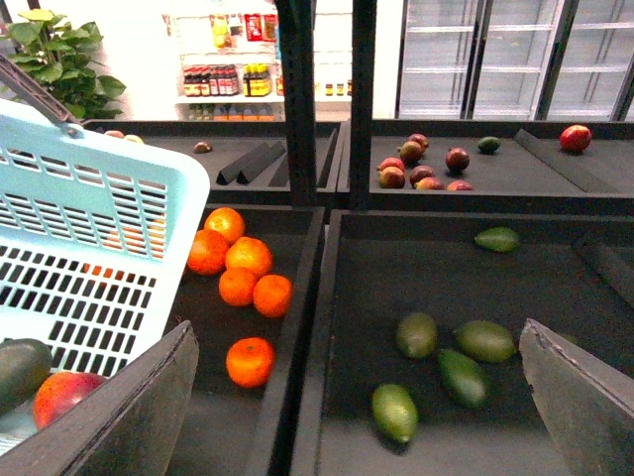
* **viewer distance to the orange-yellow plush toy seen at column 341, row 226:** no orange-yellow plush toy in view
* **the basket seen at column 89, row 207 depth estimate:** 0.423 m
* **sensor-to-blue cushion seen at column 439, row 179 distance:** not found
